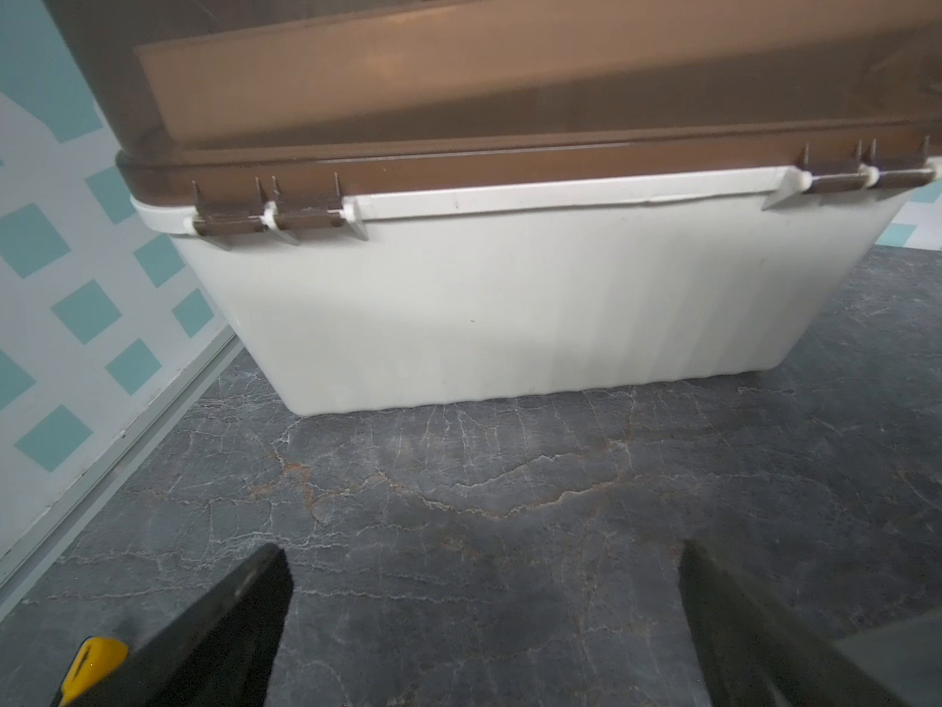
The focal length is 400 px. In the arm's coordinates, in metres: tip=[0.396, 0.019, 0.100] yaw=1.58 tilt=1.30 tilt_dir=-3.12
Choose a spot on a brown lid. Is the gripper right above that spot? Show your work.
Brown lid: at (537, 89)
Spot straight below the gripper: (489, 660)
Gap right in the image: about 0.019 m
Gap up in the image: about 0.106 m
Image right, in the arm's axes = (cos(yaw), sin(yaw)) = (cos(1.58), sin(1.58)) = (-0.009, 1.000)
Image up, in the arm's axes = (-sin(yaw), cos(yaw)) = (-1.000, -0.009)
Move = gap right * image right + gap up * image up = 0.019 * (-0.009, 1.000) + 0.106 * (-1.000, -0.009) = (-0.106, 0.018) m
New position = tip + move = (0.396, 0.019) + (-0.106, 0.018) = (0.290, 0.037) m
Distance to move = sqrt((-0.106)^2 + 0.018^2) = 0.108 m
Lined up (within 0.02 m)? 0.108 >= 0.02, so no
